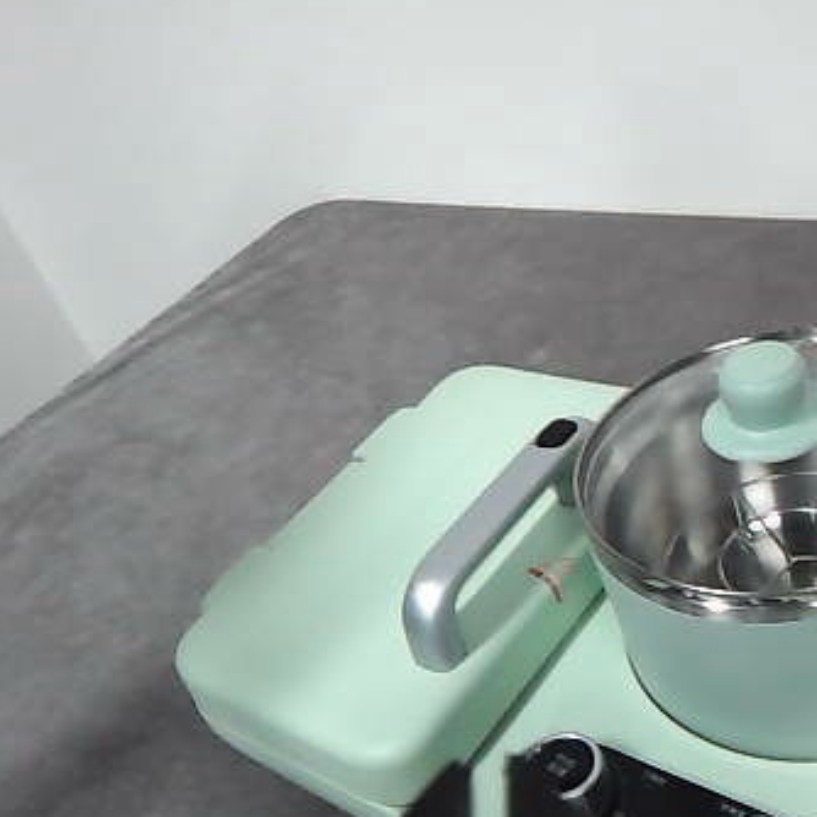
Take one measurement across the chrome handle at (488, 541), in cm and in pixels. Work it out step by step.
True size ≈ 13.3 cm
Endpoints: (411, 655), (573, 419)
Size in pixels = sqrt((573 - 411)^2 + (655 - 419)^2) = 286 px
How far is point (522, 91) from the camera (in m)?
0.909
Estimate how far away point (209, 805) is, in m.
0.569
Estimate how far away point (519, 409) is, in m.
0.593
